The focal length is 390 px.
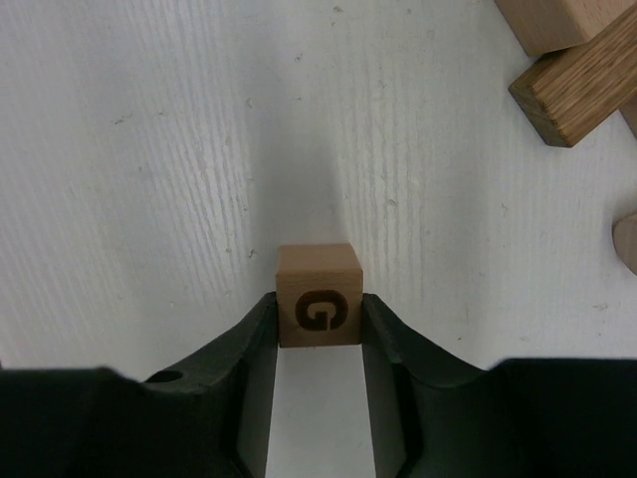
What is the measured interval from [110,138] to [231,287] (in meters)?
0.070

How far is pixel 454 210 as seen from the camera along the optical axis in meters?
0.155

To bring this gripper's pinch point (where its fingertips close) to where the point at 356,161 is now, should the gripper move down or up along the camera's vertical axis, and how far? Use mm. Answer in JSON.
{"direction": "up", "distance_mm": 49}

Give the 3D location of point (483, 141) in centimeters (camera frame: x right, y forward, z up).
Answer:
(6.0, 14.8, 3.9)

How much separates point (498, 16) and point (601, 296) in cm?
12.7

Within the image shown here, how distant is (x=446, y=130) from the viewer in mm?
146

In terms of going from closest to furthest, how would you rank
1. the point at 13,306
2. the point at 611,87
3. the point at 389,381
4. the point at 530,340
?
the point at 389,381, the point at 611,87, the point at 13,306, the point at 530,340

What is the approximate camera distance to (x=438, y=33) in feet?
0.444

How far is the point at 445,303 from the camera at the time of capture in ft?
0.551

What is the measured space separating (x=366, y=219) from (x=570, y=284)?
97 mm

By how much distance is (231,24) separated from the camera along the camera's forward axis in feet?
0.425

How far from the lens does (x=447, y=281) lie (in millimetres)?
165

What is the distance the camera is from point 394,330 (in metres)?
0.102

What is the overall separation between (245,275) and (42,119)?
0.089 metres

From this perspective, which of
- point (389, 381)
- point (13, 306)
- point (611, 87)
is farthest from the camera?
point (13, 306)

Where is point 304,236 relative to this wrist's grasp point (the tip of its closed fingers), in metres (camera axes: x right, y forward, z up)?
(-0.007, 0.004, 0.021)

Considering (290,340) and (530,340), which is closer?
(290,340)

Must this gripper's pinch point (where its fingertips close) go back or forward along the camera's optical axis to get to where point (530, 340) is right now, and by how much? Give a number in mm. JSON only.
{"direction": "forward", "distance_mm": 28}

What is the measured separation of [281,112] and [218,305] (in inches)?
3.15

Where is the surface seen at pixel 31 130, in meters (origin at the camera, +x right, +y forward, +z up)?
(-0.103, 0.135, 0.040)

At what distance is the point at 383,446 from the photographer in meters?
0.095

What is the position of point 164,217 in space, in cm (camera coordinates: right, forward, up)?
(-6.1, 14.8, 1.0)

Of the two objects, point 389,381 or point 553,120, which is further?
point 553,120

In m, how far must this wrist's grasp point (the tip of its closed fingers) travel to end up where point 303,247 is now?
0.019

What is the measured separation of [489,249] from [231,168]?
0.108 meters

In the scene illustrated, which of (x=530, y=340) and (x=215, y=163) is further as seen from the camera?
(x=530, y=340)

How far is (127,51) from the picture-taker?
0.426ft
